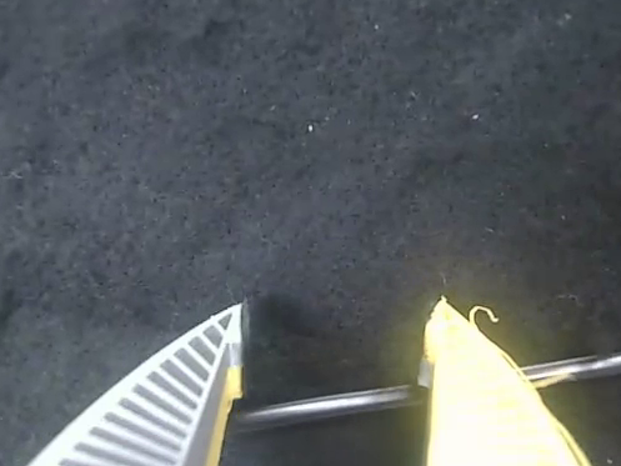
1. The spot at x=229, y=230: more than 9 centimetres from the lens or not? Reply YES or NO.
YES
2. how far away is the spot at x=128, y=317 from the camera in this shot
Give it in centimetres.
12.5 centimetres
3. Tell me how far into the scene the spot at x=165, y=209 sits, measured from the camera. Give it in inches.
4.8 inches
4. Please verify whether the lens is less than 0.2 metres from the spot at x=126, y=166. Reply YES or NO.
YES
